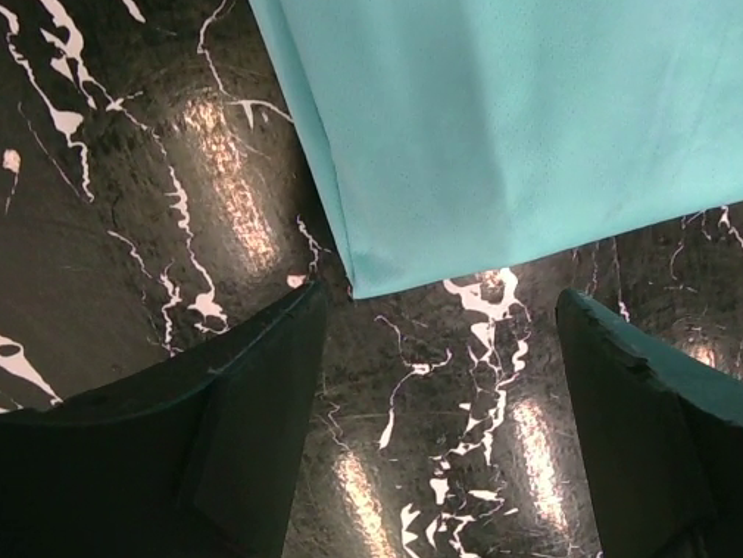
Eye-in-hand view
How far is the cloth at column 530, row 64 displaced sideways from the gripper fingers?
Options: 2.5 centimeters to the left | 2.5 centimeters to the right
2.5 centimeters to the right

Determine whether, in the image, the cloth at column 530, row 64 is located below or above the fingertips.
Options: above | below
above

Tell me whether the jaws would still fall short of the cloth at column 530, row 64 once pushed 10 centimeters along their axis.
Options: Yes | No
No

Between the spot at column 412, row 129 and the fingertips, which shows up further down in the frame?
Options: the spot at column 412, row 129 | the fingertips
the fingertips

